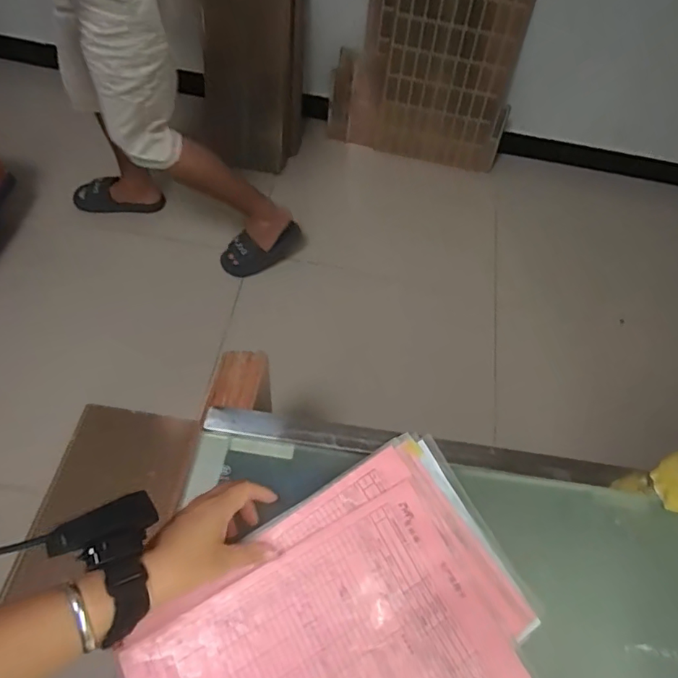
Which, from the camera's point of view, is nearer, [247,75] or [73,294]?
[73,294]

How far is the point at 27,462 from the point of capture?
1335 mm

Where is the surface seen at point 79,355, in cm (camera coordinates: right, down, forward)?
(-76.3, 5.3, 155.3)

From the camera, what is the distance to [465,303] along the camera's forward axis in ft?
6.717

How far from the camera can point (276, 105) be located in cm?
185.3

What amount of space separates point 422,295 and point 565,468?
5.147ft

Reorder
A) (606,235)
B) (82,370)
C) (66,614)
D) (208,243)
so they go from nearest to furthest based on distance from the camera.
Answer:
(66,614)
(82,370)
(208,243)
(606,235)

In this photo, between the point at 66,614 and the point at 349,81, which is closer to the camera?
the point at 66,614

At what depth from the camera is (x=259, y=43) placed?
1723mm

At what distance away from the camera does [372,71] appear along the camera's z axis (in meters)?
1.759

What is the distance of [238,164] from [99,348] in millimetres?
857

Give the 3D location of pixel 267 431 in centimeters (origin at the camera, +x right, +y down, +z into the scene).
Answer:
(-7.9, 10.5, 56.6)

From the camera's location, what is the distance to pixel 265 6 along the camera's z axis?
162.9 centimetres

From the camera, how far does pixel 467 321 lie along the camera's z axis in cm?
204.6

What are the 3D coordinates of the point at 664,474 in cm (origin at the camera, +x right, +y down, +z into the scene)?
(36.1, 15.0, 51.5)

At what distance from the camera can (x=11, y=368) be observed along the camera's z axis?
1.475 meters

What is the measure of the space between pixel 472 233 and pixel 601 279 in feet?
1.827

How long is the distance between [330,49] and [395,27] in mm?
247

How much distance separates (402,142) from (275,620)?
178.7 cm

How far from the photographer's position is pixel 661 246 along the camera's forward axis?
1.827 metres

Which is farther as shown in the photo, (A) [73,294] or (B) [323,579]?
(A) [73,294]

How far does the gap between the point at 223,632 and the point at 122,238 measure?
148.8cm

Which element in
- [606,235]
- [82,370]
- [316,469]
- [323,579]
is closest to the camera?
[323,579]
